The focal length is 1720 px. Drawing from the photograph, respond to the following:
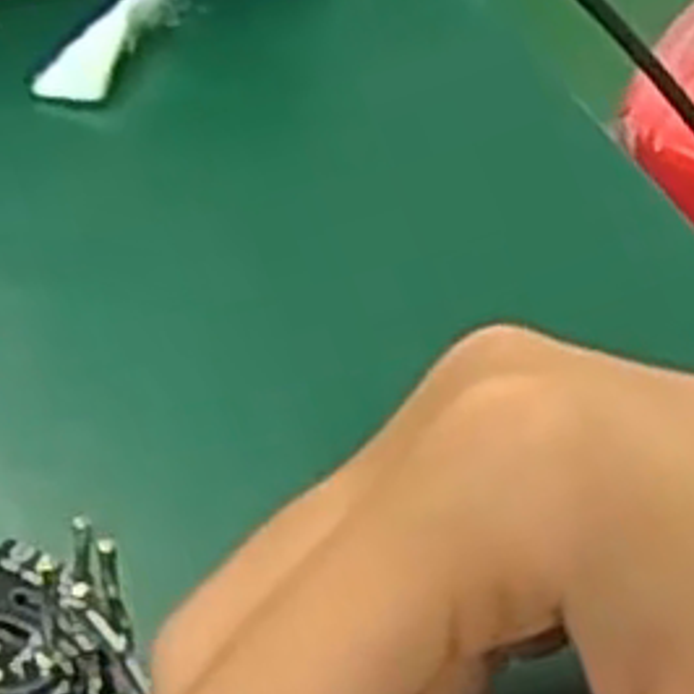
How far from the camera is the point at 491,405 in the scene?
168mm

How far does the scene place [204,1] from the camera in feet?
1.19

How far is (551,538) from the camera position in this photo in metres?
0.16

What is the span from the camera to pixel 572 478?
164mm

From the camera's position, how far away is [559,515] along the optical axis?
163 millimetres

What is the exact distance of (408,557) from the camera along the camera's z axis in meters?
0.16

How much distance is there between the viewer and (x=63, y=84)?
13.45 inches

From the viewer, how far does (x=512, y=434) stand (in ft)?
0.54

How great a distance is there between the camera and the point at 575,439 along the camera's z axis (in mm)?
166
